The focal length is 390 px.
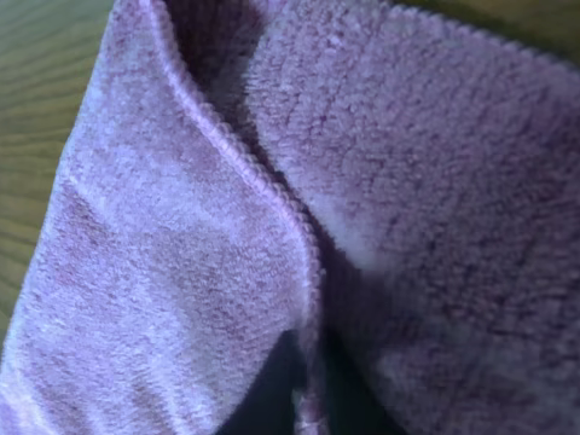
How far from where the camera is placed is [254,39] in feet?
0.334

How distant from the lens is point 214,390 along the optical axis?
116 mm

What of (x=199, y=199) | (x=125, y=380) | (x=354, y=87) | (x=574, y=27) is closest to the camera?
(x=574, y=27)

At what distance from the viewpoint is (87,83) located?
0.487ft

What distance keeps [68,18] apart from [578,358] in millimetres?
188

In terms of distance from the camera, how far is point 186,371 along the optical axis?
0.124 metres

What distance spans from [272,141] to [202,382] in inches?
2.97

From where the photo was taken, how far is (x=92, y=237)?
0.489 ft

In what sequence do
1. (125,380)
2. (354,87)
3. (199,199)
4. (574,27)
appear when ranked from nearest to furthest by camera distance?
(574,27) → (354,87) → (199,199) → (125,380)

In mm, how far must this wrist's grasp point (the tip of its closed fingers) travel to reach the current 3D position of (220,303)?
31

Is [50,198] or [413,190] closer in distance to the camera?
[413,190]

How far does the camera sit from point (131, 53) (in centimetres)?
12.7

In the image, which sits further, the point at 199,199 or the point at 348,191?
the point at 199,199

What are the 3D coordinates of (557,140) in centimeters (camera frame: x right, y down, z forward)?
(4.6, -1.3, 6.6)

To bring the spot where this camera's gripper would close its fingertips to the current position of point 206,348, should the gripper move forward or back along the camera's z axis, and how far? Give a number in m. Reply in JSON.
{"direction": "forward", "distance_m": 0.023}

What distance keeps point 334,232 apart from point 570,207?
46 mm

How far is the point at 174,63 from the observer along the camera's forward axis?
11.6 cm

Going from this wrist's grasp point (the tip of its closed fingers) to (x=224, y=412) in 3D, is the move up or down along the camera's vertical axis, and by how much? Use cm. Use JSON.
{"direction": "down", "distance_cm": 2.2}

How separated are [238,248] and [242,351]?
0.094ft

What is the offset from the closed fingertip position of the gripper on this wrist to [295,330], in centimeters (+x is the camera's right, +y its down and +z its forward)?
(-0.2, -0.7, 0.2)

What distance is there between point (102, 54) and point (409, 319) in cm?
13.1

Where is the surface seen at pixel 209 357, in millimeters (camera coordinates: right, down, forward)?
(-24, 41, 117)

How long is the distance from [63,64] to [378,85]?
0.442ft

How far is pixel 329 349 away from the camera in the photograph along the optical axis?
8.2 cm

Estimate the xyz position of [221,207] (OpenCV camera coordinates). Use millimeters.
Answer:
(-19, -3, 111)

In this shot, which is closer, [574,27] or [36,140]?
[574,27]

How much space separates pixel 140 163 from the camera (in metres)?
0.129
